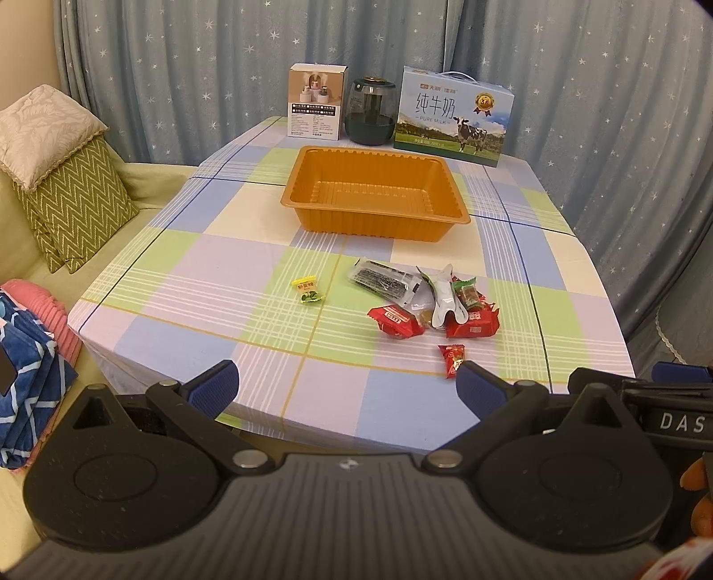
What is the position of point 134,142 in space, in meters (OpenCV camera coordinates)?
(-0.902, -0.588, 1.107)

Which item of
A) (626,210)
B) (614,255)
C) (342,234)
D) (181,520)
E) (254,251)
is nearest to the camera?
(181,520)

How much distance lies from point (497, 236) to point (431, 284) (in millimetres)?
220

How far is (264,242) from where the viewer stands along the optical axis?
0.477 m

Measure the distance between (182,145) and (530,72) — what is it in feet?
4.101

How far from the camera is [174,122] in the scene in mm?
1044

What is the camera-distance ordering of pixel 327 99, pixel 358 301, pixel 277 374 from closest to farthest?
pixel 277 374 → pixel 358 301 → pixel 327 99

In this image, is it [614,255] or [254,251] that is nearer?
[254,251]

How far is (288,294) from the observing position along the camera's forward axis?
16.06 inches

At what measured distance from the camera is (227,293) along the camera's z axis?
400mm

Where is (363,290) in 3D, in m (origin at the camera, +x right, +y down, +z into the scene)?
(0.020, 0.011, 0.422)

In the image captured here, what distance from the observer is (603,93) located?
0.664 metres

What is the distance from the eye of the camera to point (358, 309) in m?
0.398

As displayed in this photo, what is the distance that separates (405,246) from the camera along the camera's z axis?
1.620 feet

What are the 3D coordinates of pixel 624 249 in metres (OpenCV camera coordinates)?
(1.087, -0.130, 0.969)

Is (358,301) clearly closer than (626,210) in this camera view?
Yes

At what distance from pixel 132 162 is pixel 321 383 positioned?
1390 mm

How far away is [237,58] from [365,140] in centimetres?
54.7

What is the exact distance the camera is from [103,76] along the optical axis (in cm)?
85.5

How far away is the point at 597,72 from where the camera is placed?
2.054 ft

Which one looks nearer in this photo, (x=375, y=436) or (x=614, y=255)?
(x=375, y=436)

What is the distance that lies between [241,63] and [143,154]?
2.017 feet

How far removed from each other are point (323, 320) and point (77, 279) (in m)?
0.957
